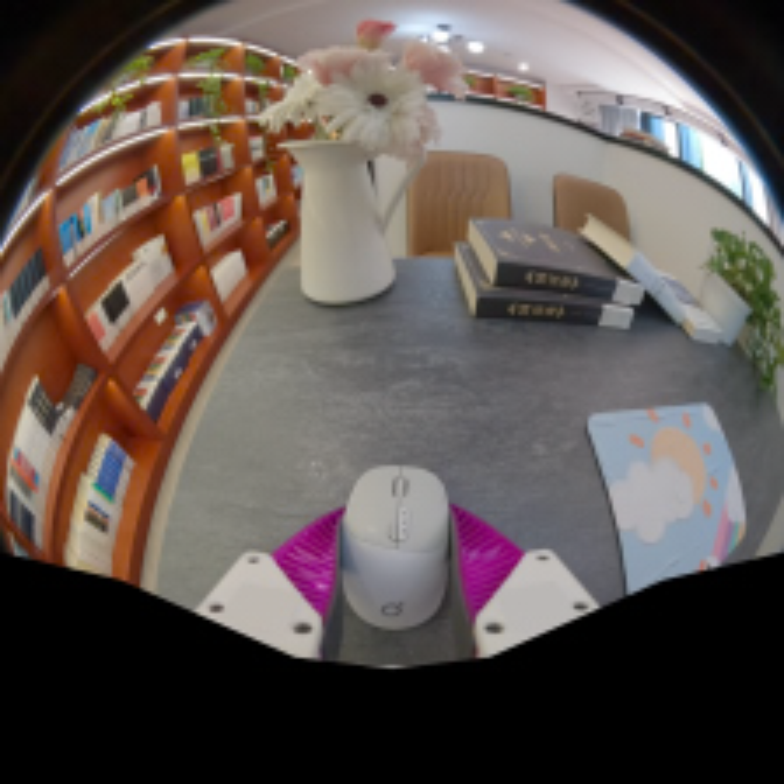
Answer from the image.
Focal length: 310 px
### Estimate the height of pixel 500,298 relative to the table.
28 mm

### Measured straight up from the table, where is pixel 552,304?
24 mm

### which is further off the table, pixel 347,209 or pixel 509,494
pixel 347,209

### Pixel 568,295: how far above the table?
32 mm

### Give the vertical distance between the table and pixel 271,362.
0 mm

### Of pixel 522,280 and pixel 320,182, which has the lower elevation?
pixel 522,280

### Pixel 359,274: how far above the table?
37 mm

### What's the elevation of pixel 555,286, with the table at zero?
40 mm

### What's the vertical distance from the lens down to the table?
201 mm

